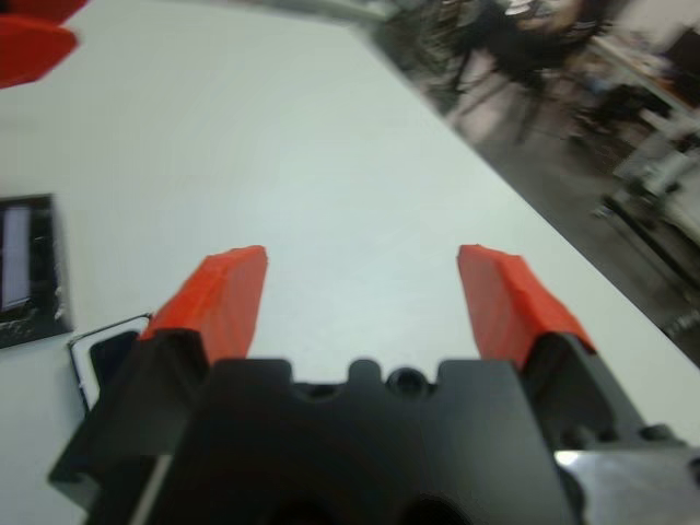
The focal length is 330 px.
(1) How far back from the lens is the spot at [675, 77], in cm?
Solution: approx. 235.7 cm
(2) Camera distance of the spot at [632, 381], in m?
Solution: approx. 0.365 m
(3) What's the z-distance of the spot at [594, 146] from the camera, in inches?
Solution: approx. 118.9 in
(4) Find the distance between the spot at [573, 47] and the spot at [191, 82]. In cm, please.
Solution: approx. 276.3 cm
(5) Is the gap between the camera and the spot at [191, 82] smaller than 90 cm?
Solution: yes
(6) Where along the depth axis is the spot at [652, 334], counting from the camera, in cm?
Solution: approx. 43.6 cm
